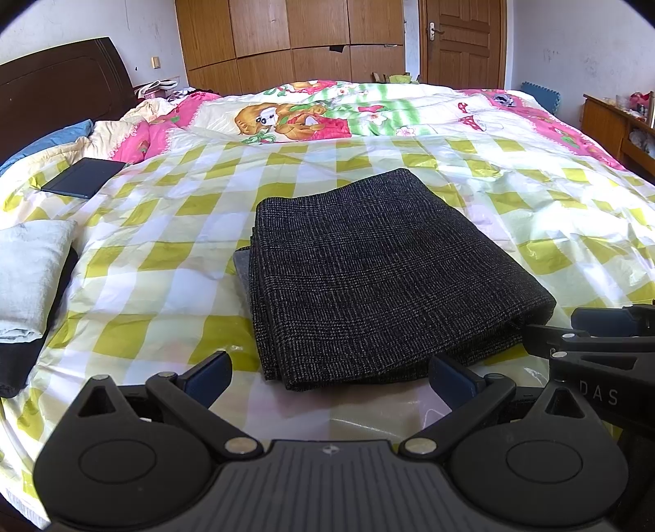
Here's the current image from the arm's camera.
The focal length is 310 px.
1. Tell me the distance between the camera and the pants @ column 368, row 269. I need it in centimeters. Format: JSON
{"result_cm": 23.1}
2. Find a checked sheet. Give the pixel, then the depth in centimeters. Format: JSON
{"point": [163, 228], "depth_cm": 35.1}
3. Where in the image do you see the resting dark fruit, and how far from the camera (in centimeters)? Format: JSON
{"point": null, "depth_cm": null}
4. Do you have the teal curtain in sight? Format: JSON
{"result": false}
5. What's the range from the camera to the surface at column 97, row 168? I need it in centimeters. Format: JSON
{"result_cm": 58.6}
